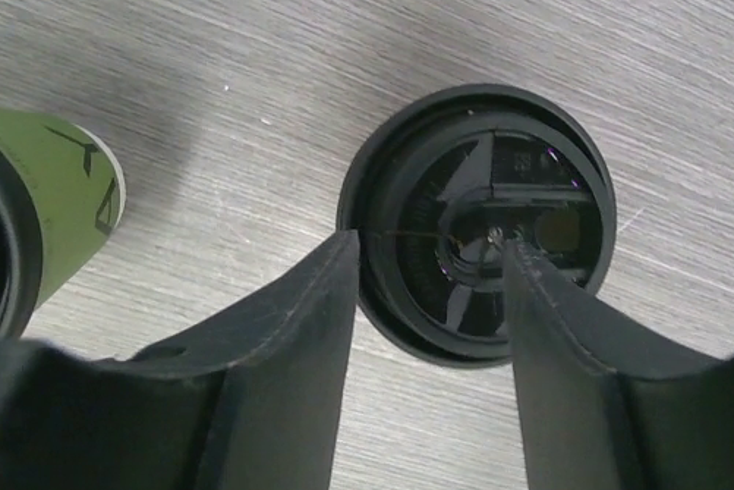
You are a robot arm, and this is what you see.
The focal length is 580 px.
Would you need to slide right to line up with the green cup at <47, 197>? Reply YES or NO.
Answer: NO
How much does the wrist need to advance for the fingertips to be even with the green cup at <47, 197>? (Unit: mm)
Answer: Estimated 21 millimeters.
